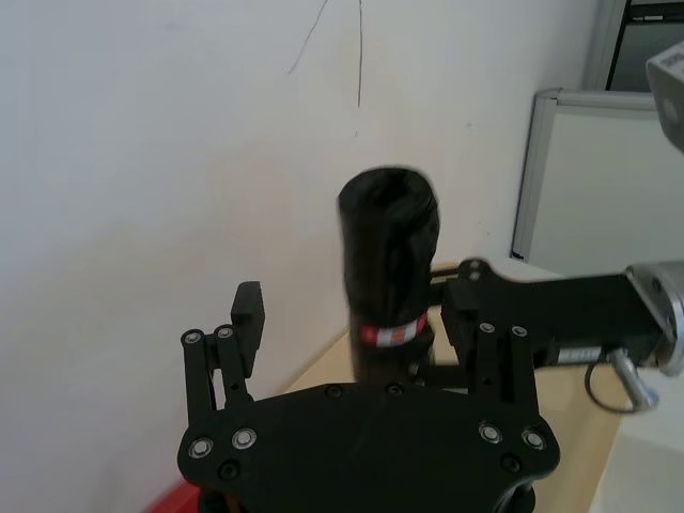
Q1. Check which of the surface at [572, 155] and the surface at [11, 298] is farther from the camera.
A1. The surface at [572, 155]

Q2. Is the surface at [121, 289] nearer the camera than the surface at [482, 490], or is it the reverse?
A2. The surface at [482, 490]

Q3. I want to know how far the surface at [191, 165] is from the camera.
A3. 25.7 centimeters

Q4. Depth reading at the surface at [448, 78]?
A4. 44.4 centimeters

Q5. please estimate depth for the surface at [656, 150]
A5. 61.7 centimeters

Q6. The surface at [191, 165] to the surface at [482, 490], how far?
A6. 23.1 centimeters

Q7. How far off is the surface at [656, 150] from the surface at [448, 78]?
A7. 39.4 centimeters

